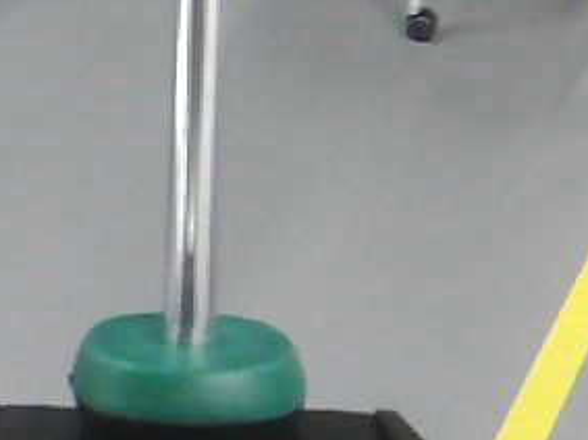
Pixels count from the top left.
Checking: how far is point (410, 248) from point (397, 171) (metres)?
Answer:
The distance is about 0.16 m.
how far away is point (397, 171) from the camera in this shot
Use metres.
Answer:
Roughly 1.70 m from the viewpoint.
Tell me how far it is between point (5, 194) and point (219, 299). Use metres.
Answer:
Straight line: 0.42 m.
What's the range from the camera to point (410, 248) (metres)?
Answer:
1.60 m from the camera.
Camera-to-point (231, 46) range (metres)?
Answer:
About 1.84 m.
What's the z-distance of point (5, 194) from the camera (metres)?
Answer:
Approximately 1.67 m.
